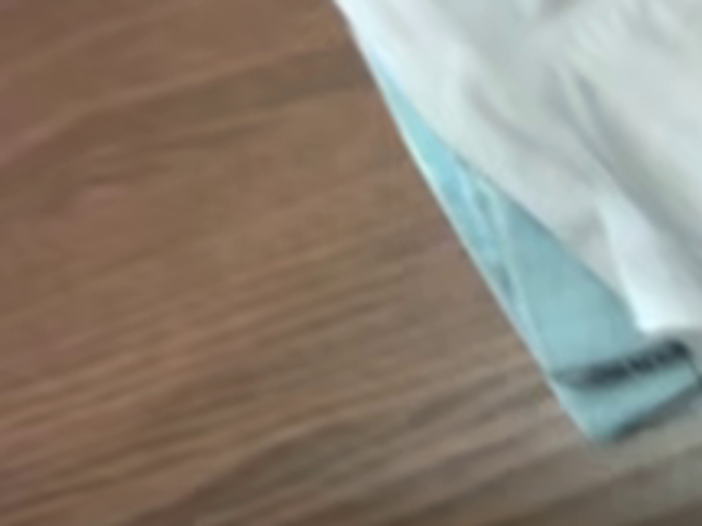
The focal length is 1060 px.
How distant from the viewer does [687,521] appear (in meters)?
0.22

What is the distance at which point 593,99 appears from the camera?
140 millimetres

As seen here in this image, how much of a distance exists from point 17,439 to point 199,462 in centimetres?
5.8

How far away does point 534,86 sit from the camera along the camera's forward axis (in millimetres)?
171

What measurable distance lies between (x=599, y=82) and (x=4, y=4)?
0.774 feet

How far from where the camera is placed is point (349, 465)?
0.858 feet

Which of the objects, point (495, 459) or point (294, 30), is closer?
point (495, 459)

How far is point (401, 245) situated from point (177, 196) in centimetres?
6.7

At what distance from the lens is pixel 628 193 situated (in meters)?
0.14

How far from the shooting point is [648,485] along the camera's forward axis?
0.739 feet

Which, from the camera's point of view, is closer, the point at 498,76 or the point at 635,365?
the point at 498,76

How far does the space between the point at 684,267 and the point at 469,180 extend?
0.294ft

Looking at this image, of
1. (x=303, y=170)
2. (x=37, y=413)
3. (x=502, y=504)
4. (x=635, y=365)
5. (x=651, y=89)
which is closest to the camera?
(x=651, y=89)

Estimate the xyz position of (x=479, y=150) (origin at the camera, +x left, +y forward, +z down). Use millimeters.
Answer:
(-21, 175, -18)

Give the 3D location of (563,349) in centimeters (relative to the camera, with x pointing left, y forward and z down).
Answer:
(-4.0, 19.4, 1.6)

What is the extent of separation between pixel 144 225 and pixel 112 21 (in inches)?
2.31

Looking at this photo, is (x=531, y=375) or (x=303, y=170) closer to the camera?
(x=531, y=375)

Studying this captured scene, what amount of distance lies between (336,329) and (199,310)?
4.0 cm

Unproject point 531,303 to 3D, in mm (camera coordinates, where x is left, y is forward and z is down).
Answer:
(-34, 198, 8)

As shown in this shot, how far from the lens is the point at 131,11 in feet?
1.02

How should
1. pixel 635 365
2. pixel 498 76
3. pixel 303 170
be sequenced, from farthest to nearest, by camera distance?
pixel 303 170 > pixel 635 365 > pixel 498 76

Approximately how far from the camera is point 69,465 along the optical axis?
30.1 cm

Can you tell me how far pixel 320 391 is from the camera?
0.879 feet
